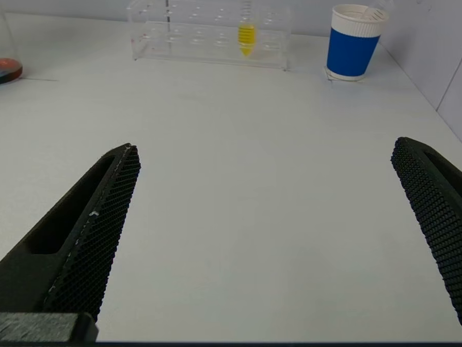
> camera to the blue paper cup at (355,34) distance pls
The camera is 45.1 centimeters from the blue paper cup at (355,34).
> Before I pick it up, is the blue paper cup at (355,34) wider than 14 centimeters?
No
